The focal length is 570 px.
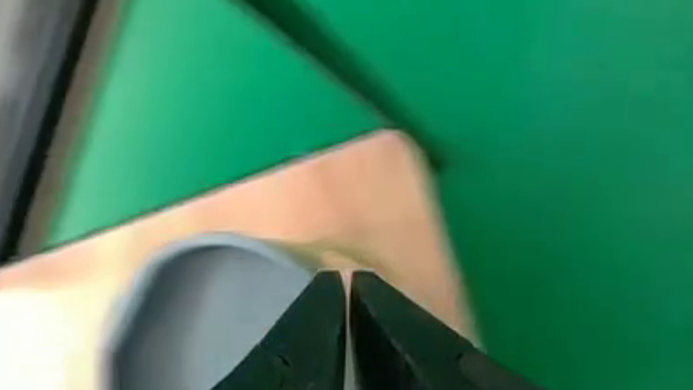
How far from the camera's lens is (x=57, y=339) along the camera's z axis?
20.3 centimetres

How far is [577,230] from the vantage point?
19.4 centimetres

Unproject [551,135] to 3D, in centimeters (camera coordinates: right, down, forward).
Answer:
(6.8, -2.0, 20.0)

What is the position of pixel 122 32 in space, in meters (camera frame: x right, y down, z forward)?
(-0.107, -0.078, 0.264)

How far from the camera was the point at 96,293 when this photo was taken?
0.651ft

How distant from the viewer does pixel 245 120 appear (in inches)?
9.37

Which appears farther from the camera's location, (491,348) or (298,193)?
(491,348)

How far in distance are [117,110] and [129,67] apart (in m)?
0.02

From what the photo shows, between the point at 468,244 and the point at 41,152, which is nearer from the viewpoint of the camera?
the point at 468,244

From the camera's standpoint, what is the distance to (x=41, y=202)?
0.881ft

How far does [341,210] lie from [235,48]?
0.356 ft

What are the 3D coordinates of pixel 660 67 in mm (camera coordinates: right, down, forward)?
(100, -41, 192)

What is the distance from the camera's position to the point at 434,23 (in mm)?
216

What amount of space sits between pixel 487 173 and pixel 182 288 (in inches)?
4.61

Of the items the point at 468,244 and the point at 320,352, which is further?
the point at 468,244

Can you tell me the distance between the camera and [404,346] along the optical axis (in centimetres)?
7.4

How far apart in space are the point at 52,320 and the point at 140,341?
0.09m

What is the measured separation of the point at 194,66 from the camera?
24.9cm

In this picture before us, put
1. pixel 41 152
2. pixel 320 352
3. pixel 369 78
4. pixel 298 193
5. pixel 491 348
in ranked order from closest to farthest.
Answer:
pixel 320 352 < pixel 298 193 < pixel 491 348 < pixel 369 78 < pixel 41 152

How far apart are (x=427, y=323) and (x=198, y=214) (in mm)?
121

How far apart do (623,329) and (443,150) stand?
0.267 ft

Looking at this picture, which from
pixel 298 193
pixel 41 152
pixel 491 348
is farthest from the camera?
pixel 41 152

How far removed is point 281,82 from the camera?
9.23 inches
